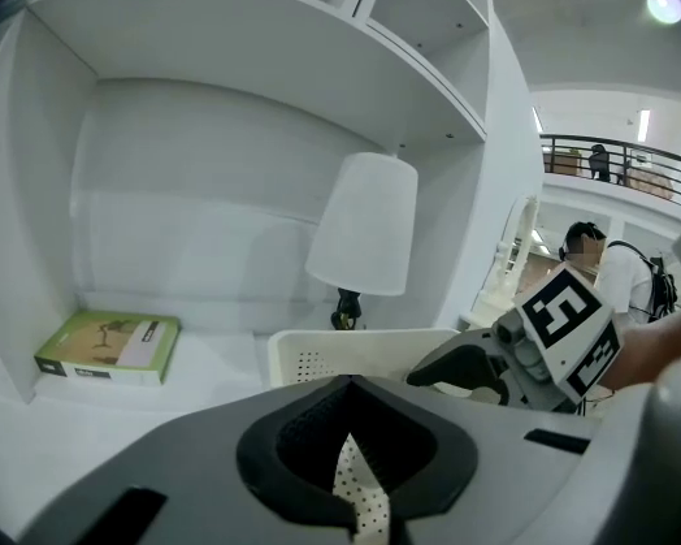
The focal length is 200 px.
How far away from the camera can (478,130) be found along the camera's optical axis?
0.826 feet

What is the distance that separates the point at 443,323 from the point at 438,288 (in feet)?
0.254

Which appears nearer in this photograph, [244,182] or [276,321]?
[244,182]

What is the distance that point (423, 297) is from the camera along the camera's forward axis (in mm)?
376

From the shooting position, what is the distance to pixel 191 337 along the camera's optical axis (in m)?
0.335

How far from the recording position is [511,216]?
36.30 inches

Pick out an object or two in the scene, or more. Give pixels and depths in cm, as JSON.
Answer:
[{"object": "basket wall", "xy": [320, 353], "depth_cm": 25.8}]

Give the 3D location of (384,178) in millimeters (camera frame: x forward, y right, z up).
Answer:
(223, 52, 114)

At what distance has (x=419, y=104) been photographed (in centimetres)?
24.4

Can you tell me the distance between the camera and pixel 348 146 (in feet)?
1.378

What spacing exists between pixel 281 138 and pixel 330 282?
329 mm

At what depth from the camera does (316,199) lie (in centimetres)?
43.1

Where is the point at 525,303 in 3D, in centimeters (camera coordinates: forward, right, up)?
(13.2, 16.3, -2.6)

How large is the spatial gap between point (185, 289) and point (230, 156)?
28.4 centimetres

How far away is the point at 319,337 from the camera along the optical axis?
9.94 inches

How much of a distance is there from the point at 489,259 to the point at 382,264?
1.053 m

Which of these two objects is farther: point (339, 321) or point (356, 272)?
point (339, 321)

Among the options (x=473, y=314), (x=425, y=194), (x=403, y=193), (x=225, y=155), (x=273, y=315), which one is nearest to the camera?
(x=403, y=193)
